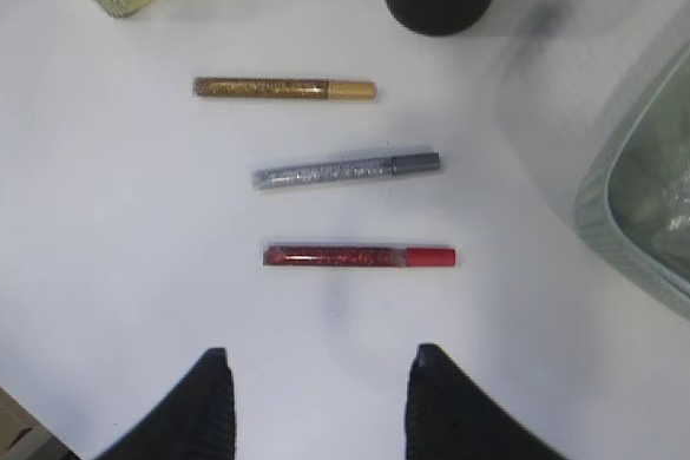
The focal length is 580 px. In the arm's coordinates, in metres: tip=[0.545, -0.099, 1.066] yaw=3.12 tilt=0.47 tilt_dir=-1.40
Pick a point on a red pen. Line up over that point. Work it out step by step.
Red pen: pixel (359, 257)
Going straight down, the gripper lands at: (349, 290)
Offset right in the picture ≈ 0.007 m
Offset up in the picture ≈ 0.023 m
Picture right, in the arm's axes = (cos(yaw), sin(yaw)) = (cos(3.12), sin(3.12)) = (-1.000, 0.022)
Picture up, in the arm's axes = (-sin(yaw), cos(yaw)) = (-0.022, -1.000)
Move = offset right · picture right + offset up · picture up = 0.007 · (-1.000, 0.022) + 0.023 · (-0.022, -1.000) = (-0.008, -0.023) m
Goal = tip + move = (0.545, -0.099) + (-0.008, -0.023) = (0.537, -0.122) m
Length of the move = √((-0.008)² + (-0.023)²) = 0.024 m
Lined up before the move (within 0.02 m)? 0.024 ≥ 0.02, so no
